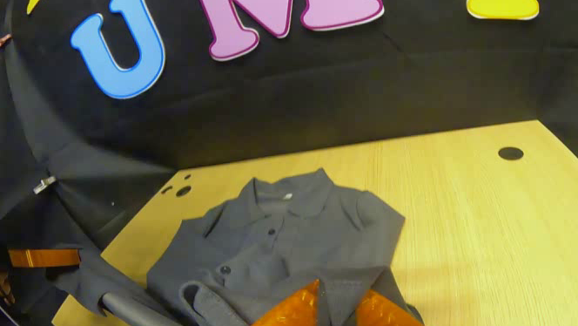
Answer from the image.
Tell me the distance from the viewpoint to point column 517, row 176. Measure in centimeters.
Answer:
36.7
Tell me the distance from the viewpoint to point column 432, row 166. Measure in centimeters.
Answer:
49.7
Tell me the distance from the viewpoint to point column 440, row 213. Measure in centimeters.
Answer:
38.0
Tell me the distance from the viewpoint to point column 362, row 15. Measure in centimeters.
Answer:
42.7
